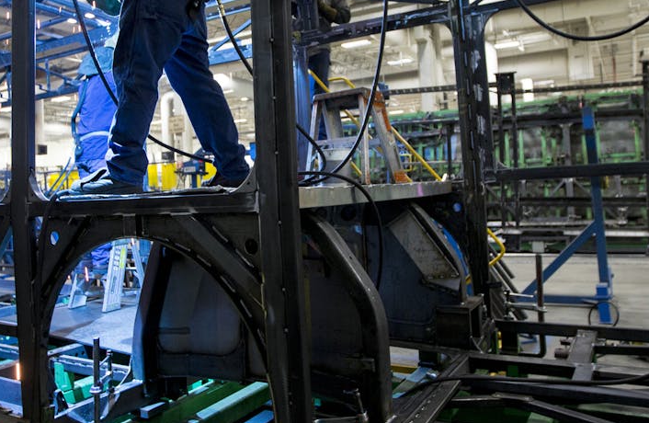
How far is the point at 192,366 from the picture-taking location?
2797 millimetres

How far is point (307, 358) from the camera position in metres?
2.15

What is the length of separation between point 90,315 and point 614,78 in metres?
25.1

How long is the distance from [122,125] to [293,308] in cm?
133

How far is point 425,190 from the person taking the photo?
3886 millimetres

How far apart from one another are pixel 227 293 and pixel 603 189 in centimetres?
1253

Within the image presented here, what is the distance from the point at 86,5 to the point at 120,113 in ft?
12.9

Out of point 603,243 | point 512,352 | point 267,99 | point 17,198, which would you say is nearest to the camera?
point 267,99

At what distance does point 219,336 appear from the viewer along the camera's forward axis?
108 inches

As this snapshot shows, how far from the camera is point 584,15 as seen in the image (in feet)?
53.8

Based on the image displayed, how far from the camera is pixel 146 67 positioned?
2.67m

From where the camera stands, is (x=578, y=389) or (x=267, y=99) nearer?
(x=267, y=99)

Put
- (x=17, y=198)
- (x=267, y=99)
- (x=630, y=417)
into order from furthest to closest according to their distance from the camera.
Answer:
1. (x=630, y=417)
2. (x=17, y=198)
3. (x=267, y=99)

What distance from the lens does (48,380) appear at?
2889 millimetres

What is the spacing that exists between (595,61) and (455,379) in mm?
22109

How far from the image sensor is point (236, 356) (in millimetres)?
2707

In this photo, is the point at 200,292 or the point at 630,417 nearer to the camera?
the point at 200,292

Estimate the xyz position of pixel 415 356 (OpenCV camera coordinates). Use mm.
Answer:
(723, 1183, 4980)

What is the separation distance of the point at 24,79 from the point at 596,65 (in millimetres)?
23863

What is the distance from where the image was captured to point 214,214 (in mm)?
2232

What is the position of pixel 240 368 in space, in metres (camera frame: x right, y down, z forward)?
(-0.41, 0.72, 2.70)

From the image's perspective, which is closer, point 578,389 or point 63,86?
point 578,389

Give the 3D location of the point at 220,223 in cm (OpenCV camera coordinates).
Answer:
(-42, 4, 222)
